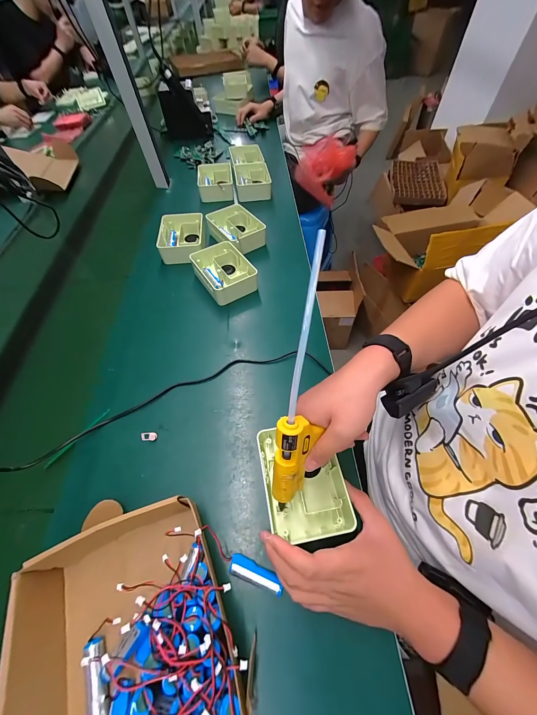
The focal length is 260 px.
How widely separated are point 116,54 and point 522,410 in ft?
3.328

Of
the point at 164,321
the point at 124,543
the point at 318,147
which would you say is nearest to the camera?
the point at 124,543

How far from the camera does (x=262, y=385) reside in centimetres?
47.8

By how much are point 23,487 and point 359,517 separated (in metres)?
0.484

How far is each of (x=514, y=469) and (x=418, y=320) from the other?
0.678 ft

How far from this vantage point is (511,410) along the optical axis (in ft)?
0.767

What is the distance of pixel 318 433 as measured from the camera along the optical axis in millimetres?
314

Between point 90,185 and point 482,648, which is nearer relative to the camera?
point 482,648

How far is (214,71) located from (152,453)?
91.19 inches

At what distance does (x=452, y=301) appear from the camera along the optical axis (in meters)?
0.371

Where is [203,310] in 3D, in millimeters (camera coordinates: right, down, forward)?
(-141, -100, 570)

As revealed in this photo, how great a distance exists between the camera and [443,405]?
317 mm

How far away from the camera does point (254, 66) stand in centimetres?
143.2

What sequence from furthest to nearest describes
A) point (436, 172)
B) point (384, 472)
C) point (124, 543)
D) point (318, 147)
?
point (436, 172) > point (318, 147) > point (384, 472) > point (124, 543)

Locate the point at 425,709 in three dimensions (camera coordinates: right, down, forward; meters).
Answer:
(0.322, 0.720, 0.541)

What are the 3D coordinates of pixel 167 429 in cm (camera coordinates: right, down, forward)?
(-16.5, 11.7, 43.2)

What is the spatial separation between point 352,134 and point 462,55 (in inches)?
51.91

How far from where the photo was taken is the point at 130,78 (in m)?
0.648

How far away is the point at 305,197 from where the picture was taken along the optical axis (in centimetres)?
117.5

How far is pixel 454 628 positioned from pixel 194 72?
2.567 metres

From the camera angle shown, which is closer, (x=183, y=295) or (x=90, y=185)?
(x=183, y=295)

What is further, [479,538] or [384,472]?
[384,472]

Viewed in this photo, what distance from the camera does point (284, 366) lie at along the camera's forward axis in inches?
19.64
